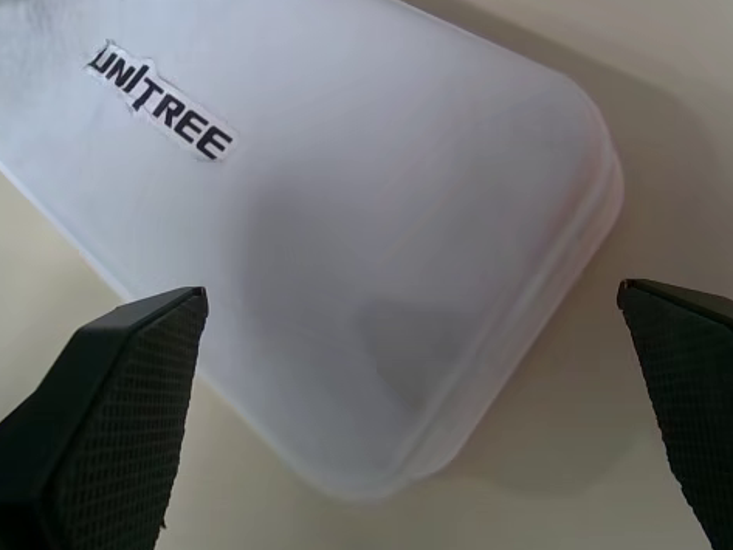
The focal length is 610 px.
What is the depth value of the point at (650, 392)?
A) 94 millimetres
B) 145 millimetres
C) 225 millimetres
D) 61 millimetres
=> A) 94 millimetres
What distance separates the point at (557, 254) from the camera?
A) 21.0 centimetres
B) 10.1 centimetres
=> B) 10.1 centimetres
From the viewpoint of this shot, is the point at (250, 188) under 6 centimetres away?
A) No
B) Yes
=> A) No
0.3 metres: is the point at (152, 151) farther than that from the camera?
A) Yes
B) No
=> B) No
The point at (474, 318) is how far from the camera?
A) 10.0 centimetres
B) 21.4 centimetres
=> A) 10.0 centimetres
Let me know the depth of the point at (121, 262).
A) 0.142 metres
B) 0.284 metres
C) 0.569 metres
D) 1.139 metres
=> A) 0.142 metres
